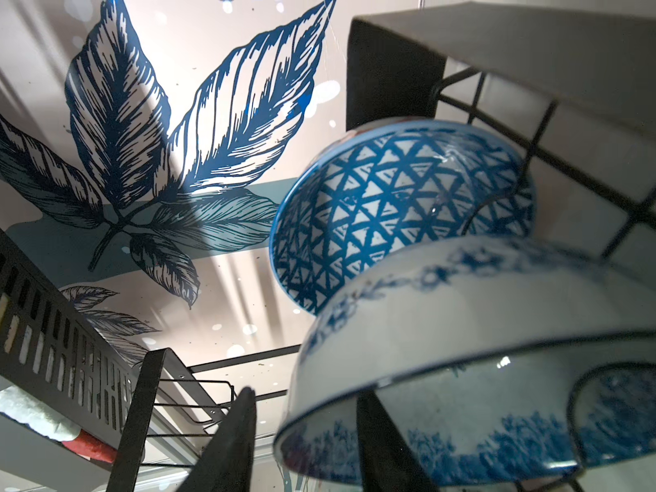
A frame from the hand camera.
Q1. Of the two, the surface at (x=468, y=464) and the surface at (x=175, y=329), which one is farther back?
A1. The surface at (x=175, y=329).

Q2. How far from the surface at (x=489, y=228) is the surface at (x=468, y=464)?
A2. 0.099 m.

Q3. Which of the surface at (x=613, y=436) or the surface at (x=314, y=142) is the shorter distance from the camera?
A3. The surface at (x=613, y=436).

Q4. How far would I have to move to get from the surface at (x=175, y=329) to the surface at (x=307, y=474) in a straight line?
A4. 0.384 m.

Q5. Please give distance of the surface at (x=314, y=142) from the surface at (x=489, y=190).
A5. 0.185 m.

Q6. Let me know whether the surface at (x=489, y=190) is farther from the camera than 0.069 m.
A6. Yes.

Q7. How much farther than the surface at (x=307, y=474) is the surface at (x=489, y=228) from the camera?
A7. 0.043 m.

